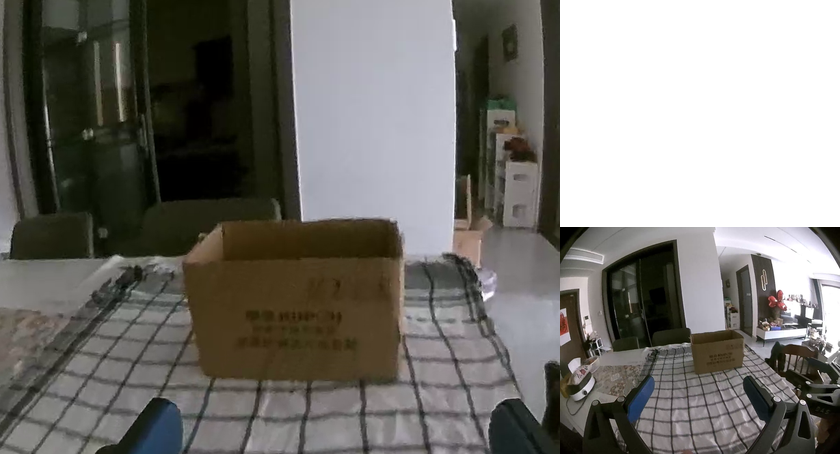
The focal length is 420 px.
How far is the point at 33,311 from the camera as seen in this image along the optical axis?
732mm

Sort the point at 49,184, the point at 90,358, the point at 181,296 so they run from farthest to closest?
1. the point at 49,184
2. the point at 181,296
3. the point at 90,358

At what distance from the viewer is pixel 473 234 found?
6.191 feet

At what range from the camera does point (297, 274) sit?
415 millimetres

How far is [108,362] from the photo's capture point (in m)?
0.531

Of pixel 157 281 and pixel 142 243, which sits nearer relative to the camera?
pixel 157 281

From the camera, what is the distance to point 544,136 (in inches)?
117.01

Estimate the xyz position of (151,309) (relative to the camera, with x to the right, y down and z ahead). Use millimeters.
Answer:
(-221, 135, 686)

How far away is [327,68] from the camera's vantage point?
147.9 cm

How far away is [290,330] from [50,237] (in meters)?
0.948

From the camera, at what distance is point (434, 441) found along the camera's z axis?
13.10 inches

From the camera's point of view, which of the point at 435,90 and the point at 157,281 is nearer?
the point at 157,281

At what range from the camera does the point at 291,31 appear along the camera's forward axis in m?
1.466

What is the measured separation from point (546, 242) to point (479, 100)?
1944mm

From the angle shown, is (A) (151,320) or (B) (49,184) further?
(B) (49,184)

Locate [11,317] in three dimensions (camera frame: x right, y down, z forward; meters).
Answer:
(-0.546, 0.159, 0.708)

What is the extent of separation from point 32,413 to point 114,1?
1.894 m

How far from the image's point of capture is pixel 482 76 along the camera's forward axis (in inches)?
159.74

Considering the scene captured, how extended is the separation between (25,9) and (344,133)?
1877 mm

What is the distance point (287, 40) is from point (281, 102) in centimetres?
24.3

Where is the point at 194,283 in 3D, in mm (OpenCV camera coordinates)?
(-92, 59, 443)

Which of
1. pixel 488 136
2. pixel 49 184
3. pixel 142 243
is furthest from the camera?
pixel 488 136

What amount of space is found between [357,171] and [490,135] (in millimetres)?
2823
